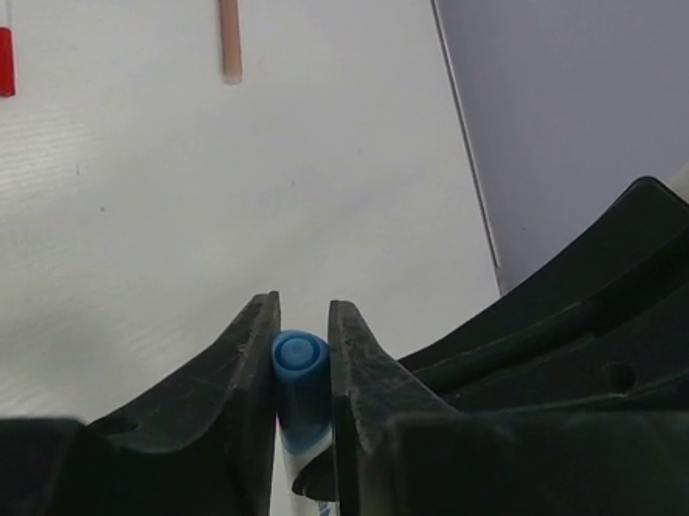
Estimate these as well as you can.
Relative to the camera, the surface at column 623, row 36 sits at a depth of 0.602 m.
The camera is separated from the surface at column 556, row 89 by 0.654 m.
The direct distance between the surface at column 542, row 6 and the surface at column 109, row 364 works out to 0.560 m.
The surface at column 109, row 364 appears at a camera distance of 0.314 m.
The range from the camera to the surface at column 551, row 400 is 0.147 m.
